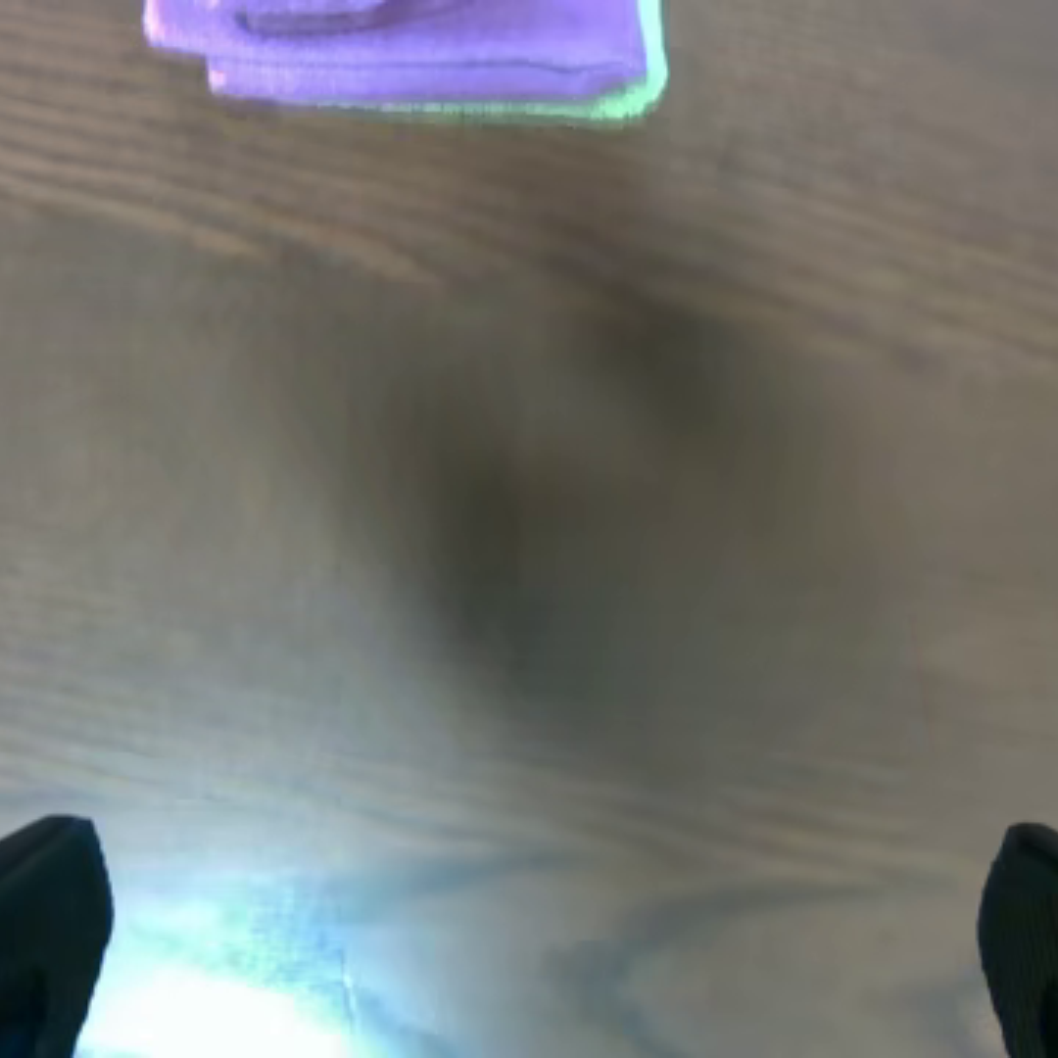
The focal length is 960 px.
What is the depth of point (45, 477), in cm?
30.0
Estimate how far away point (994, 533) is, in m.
0.34
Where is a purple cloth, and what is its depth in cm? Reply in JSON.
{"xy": [427, 48], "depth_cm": 30.8}
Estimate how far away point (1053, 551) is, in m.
0.34
